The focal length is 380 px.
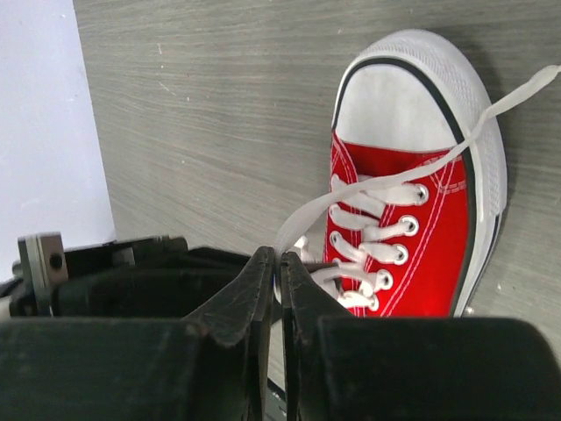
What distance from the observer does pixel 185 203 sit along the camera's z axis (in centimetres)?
44.8

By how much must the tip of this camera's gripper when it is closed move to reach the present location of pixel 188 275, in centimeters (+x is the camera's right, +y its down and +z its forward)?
(-3.4, 0.8, -0.1)

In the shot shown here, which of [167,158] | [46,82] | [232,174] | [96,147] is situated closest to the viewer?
[232,174]

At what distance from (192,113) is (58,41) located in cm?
36.8

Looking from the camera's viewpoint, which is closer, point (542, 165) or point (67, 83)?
point (542, 165)

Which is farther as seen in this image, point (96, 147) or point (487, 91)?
point (96, 147)

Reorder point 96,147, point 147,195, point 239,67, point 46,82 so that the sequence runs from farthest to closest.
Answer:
point 96,147
point 46,82
point 147,195
point 239,67

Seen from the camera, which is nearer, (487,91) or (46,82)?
(487,91)

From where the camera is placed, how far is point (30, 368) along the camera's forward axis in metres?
0.032

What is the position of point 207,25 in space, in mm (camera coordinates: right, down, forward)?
(-64, -160, 329)

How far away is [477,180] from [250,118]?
0.654 feet

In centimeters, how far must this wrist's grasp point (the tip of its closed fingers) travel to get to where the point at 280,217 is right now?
17.8

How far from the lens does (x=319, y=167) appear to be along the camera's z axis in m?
0.278

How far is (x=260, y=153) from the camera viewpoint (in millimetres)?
322

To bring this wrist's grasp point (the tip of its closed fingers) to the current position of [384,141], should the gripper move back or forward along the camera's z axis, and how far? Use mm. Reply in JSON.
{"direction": "forward", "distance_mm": 35}

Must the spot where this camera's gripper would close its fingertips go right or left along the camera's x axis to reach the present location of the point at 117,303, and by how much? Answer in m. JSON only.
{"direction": "left", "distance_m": 0.052}

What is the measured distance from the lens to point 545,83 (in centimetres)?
16.6

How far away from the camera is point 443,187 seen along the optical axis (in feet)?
0.571

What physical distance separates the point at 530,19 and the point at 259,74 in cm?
18.6

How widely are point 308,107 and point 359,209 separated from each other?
0.337ft

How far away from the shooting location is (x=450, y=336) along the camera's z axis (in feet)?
0.110

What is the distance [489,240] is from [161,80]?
35.7 centimetres

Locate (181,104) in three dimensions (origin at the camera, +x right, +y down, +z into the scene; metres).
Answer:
(-0.103, -0.110, 0.395)

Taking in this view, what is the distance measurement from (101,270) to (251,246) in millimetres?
217

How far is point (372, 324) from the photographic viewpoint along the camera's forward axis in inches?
1.35

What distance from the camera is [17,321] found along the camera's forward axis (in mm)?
35

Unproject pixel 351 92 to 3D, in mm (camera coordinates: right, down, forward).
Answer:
(35, -59, 189)
